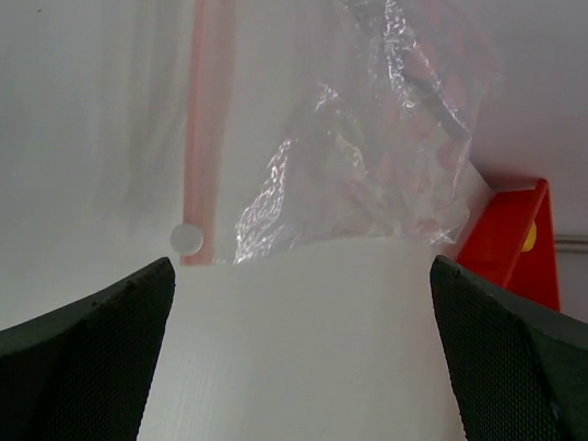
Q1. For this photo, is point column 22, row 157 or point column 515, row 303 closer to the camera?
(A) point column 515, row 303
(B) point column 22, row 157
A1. (A)

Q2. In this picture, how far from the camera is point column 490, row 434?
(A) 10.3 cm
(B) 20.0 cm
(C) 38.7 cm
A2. (A)

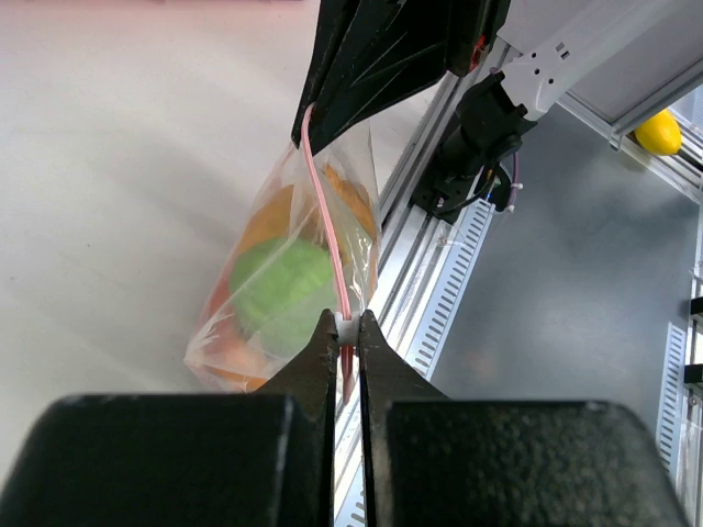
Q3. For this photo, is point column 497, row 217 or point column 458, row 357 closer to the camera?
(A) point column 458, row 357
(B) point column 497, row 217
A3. (A)

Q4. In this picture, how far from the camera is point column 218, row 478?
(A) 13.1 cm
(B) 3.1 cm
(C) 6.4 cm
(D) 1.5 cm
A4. (B)

